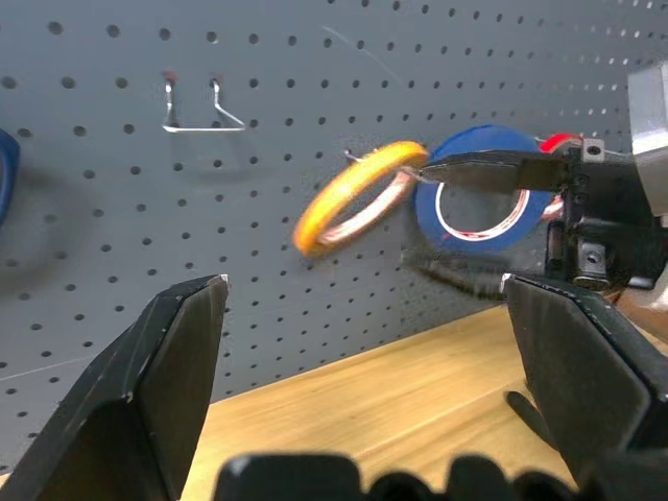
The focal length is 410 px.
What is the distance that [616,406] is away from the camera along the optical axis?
66 mm

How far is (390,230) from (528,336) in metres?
0.275

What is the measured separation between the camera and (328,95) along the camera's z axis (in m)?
0.276

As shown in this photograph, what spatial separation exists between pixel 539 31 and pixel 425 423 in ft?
1.135

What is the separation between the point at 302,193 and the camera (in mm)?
305

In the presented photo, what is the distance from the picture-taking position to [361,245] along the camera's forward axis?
0.361 metres

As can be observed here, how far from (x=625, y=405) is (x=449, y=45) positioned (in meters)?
0.298

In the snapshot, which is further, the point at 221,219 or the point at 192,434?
the point at 221,219

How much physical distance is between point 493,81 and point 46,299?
365mm

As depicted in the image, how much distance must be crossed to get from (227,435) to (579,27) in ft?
1.509

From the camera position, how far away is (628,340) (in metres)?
0.068

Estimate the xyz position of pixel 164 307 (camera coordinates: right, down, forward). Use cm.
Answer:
(-3.2, 1.0, 7.8)

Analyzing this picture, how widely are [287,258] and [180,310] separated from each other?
0.252 meters

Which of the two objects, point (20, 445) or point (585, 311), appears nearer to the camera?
point (585, 311)

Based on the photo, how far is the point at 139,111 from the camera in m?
0.228

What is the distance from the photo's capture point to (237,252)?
304mm

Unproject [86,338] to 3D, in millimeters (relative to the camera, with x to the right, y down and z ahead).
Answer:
(-172, 60, 283)

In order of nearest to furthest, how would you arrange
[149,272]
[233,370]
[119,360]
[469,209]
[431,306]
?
[119,360], [149,272], [233,370], [469,209], [431,306]

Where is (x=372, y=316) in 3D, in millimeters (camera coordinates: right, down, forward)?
(38, 64, 412)

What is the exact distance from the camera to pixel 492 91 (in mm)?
340

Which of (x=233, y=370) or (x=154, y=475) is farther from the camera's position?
(x=233, y=370)

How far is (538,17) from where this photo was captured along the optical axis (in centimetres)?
32.6

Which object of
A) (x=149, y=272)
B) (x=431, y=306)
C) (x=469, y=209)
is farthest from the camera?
(x=431, y=306)
